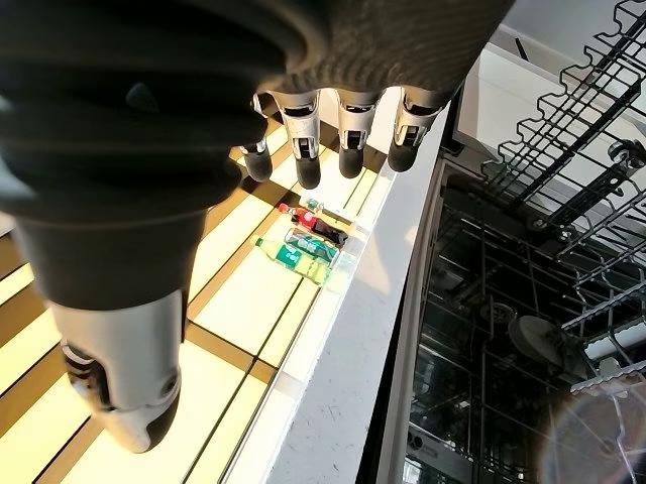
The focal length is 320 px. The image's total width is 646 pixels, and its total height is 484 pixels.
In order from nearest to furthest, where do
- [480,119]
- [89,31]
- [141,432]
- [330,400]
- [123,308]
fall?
[89,31] < [123,308] < [141,432] < [330,400] < [480,119]

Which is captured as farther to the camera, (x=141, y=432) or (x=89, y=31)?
(x=141, y=432)

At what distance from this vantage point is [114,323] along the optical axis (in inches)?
2.68

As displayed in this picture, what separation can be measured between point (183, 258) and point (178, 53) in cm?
3.8

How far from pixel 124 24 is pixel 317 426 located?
0.181 meters

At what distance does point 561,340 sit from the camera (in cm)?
39.0

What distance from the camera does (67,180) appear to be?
0.051 meters

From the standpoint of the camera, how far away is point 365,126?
16.2 centimetres

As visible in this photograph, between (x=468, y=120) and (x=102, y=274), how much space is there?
732 millimetres

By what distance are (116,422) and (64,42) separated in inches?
3.32

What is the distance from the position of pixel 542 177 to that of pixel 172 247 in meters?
0.593

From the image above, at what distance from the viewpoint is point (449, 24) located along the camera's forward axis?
0.073 metres

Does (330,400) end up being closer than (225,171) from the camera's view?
No

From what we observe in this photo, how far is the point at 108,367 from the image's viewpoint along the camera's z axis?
0.073m

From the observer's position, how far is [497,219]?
58.0 cm

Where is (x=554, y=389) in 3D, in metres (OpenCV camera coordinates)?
(0.283, 0.151, 0.364)

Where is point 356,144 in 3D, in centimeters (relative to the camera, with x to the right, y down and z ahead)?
(2.8, -6.3, 17.8)

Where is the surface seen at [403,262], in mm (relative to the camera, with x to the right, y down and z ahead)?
(81, 4, 269)

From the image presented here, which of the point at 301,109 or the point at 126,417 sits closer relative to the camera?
the point at 126,417

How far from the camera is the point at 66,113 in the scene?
0.046 m

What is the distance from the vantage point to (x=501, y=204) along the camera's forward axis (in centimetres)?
57.9

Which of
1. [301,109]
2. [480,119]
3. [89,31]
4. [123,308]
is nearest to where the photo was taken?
[89,31]

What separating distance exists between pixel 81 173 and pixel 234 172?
28mm
